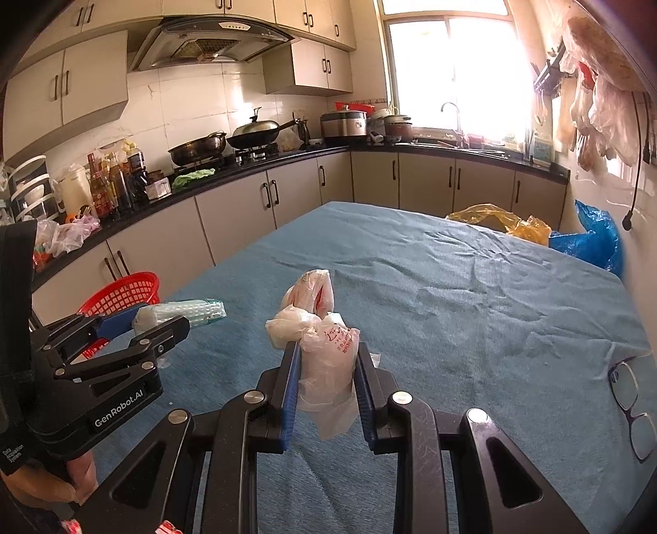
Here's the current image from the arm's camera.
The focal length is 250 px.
What depth does the camera see point 467,268 at? Answer in m.
0.309
Estimate, in the real 3D scene, the distance from point 440,275 to point 503,275. Answer in m.
0.099
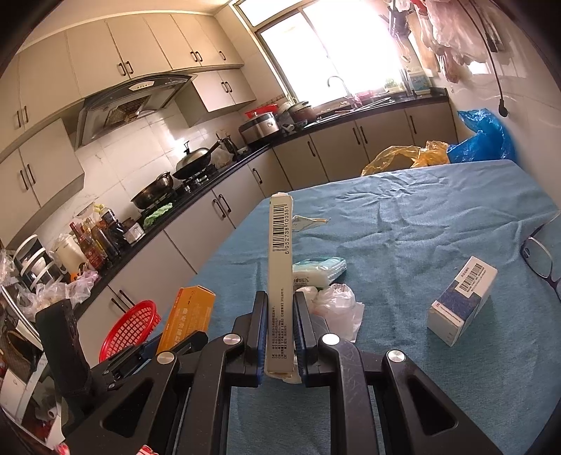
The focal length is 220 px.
What depth does the camera see point 162,144 at? Answer in m.
1.446
Estimate, in the real 3D scene, the distance from point 162,144 to point 393,181. Answer in m.
1.710
